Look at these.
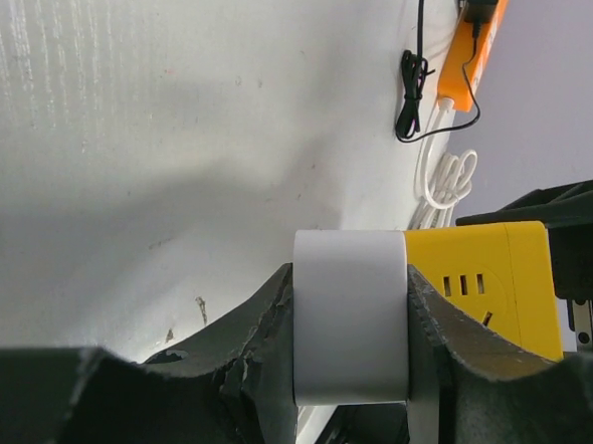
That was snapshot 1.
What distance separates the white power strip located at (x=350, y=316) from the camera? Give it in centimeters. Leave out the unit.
11.7
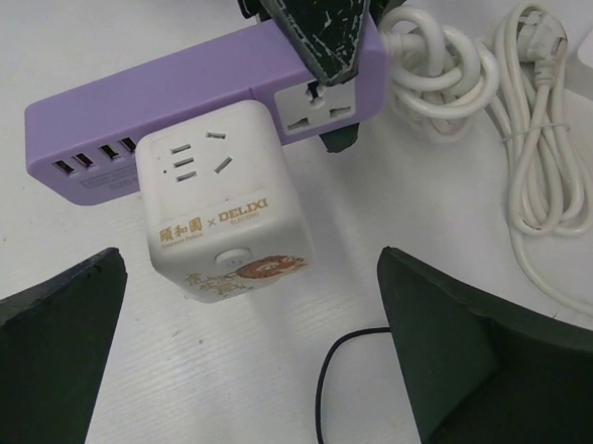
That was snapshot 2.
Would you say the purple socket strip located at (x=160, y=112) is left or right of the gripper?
left
